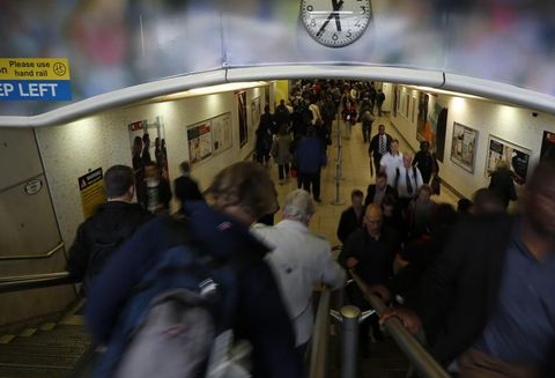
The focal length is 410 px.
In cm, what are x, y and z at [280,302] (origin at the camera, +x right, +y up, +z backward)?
(1, -35, -133)

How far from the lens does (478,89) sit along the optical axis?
165 inches

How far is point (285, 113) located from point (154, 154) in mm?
4412

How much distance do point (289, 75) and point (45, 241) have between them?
12.3ft

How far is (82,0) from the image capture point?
170 inches

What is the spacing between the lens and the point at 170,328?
43.9 inches

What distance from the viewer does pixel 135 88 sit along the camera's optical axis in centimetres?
450

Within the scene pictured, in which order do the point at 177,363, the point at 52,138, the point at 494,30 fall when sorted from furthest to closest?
the point at 52,138, the point at 494,30, the point at 177,363

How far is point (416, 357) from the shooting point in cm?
152

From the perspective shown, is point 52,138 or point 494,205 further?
point 52,138

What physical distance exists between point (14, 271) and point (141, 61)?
2712mm

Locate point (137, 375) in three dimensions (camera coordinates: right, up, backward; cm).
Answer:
(-35, -47, -110)

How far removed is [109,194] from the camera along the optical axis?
114 inches

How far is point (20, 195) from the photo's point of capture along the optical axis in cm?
502

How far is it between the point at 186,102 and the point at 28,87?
4289 millimetres

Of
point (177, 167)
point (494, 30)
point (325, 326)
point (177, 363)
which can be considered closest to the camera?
point (177, 363)

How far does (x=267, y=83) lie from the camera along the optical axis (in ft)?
51.3

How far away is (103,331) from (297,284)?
1.10m

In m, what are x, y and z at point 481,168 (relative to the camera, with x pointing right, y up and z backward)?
(4.07, 0.42, -8.10)

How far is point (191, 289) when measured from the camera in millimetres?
1191

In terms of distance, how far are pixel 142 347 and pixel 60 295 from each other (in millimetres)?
5369

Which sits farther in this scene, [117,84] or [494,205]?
[117,84]
